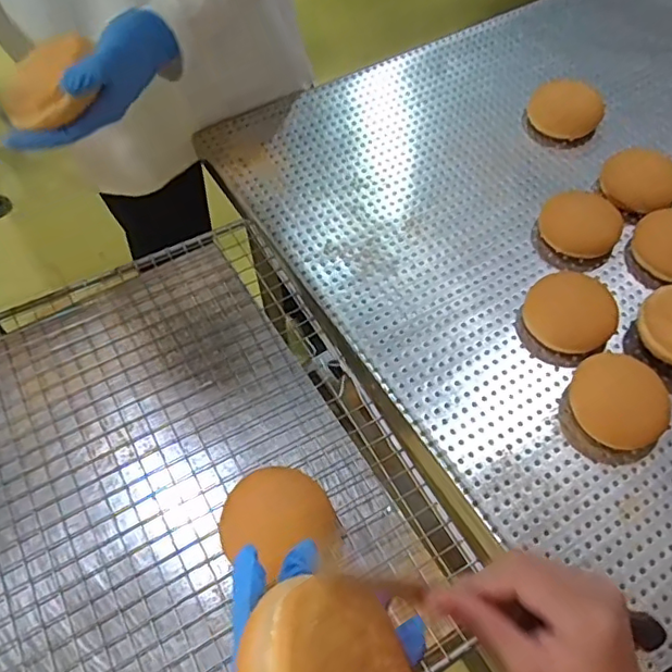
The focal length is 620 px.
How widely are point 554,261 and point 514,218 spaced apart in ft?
0.301

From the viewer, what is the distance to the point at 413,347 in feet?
2.214

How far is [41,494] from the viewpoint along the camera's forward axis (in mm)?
593

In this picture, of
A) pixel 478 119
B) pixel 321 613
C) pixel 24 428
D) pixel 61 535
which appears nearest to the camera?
pixel 321 613

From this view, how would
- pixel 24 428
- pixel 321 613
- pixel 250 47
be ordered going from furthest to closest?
pixel 250 47 → pixel 24 428 → pixel 321 613

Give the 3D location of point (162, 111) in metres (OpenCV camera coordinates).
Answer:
(-0.220, -0.286, 0.801)

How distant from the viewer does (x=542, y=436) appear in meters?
0.614

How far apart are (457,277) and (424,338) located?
10.8 centimetres

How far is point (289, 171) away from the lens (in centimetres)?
83.7

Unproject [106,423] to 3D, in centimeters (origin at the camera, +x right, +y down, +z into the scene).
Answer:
(-23.3, 8.9, 63.4)

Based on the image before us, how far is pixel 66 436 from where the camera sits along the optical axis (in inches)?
24.67

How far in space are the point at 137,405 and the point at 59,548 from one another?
0.500 feet

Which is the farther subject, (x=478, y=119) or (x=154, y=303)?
(x=478, y=119)

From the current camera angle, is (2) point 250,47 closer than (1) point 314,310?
No

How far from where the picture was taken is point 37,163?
2.119 m

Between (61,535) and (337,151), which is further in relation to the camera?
(337,151)

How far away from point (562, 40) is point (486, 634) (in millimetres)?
993

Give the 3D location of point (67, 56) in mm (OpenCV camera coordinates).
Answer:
(-232, -243, 551)

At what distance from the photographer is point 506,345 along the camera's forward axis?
681mm

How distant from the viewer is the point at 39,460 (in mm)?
613

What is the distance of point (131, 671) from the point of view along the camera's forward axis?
50.4 cm

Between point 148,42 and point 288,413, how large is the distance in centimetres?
37.3

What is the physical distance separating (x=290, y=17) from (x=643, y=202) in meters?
0.540
